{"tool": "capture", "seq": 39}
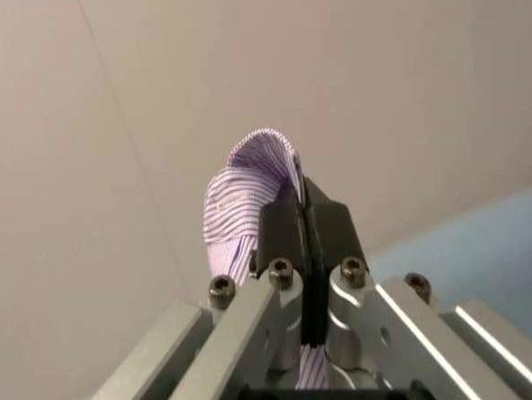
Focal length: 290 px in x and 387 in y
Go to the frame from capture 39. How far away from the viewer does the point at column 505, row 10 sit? 16.9 inches
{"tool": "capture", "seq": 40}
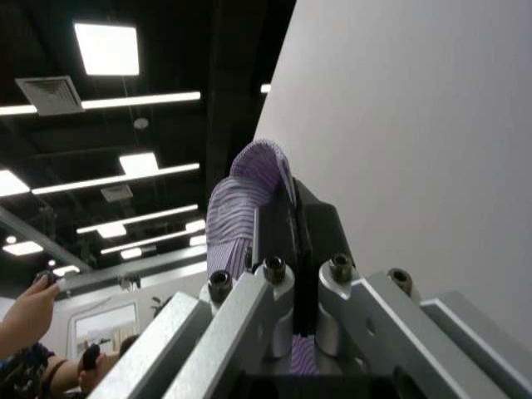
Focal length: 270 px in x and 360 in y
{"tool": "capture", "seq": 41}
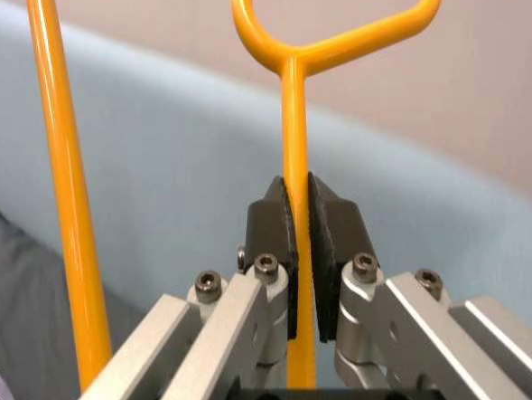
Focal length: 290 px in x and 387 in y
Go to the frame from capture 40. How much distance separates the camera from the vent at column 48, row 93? 120.7 inches
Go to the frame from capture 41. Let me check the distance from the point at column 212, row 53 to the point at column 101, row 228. 14.6 inches
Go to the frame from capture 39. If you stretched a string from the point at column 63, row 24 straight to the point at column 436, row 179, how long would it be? 28.6 inches
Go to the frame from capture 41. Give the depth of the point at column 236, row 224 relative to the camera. 19.2 inches
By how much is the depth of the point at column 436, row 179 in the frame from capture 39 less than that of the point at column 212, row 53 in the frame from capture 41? 6.3 inches
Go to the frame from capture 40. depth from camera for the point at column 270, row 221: 4.9 inches
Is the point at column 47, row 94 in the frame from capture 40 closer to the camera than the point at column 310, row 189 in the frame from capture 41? nope
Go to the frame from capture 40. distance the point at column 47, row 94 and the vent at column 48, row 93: 0.8 inches
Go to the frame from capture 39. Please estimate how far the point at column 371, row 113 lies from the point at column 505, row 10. 8.5 inches
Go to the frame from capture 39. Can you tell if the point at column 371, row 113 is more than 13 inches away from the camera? yep
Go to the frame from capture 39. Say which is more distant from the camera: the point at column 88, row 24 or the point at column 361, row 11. the point at column 88, row 24
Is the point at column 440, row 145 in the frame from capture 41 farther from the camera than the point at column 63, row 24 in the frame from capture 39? nope
